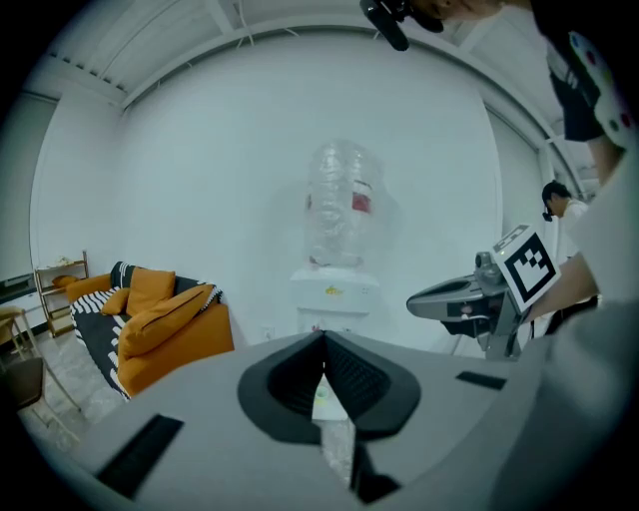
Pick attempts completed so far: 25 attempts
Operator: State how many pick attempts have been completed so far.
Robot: 25 attempts have been completed so far.
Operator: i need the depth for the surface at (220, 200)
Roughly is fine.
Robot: 732 mm.
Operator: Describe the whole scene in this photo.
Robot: A fisheye view from a gripper shows a bright room with white walls, with a water dispenser topped by a large clear bottle straight ahead. An orange sofa with cushions and a black and white patterned throw sits on the left, near a small shelf and a chair. On the right, people are partly visible along with a handheld device bearing a black and white square marker.
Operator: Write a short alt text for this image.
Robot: A gripper's wide-angle view of a white room with a water dispenser, an orange sofa and people on the right.
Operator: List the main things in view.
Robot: Gripper jaws, water dispenser, clear bottle, orange sofa, cushions, patterned throw, shelf, chair, square marker, people
